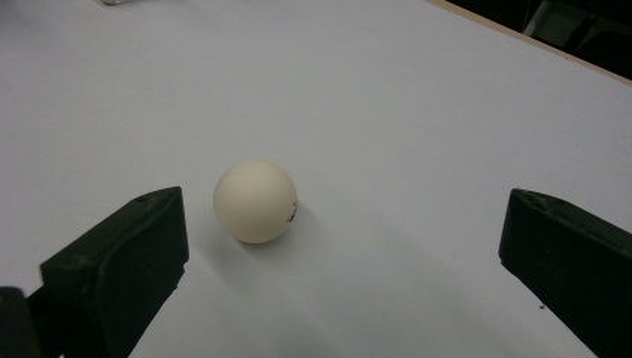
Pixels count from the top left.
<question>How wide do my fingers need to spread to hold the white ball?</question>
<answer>3.8 centimeters</answer>
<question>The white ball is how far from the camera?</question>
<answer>14.1 centimeters</answer>
